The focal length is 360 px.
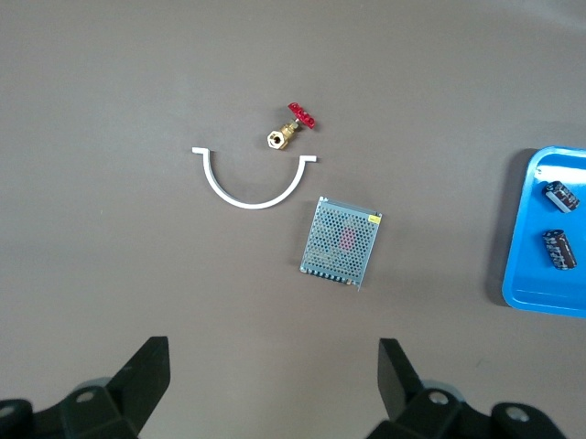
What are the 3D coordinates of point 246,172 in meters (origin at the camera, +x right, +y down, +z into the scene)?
(-0.081, -0.084, 0.587)

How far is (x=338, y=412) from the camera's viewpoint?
63.7cm

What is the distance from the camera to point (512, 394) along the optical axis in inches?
24.52

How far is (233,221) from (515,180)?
468 millimetres

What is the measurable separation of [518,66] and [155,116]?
58.6 cm

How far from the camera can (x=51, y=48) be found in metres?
0.57

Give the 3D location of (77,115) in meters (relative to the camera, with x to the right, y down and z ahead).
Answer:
(-0.362, -0.179, 0.583)

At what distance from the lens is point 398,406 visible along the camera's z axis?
118 mm

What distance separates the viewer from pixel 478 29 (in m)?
0.55

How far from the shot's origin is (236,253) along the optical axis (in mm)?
605

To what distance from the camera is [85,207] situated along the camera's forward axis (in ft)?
1.98

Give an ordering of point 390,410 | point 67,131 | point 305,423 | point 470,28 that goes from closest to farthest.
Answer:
1. point 390,410
2. point 470,28
3. point 67,131
4. point 305,423

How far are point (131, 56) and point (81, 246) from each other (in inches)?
13.02

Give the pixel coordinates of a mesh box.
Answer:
(341,241)

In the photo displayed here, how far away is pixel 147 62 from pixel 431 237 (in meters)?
0.55

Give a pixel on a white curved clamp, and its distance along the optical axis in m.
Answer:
[252,206], 0.571 m

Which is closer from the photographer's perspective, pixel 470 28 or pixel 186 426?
pixel 470 28

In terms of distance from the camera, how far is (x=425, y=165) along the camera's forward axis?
0.58 meters

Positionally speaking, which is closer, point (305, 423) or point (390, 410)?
point (390, 410)

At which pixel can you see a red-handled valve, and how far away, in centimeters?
(291, 126), 54.8 centimeters
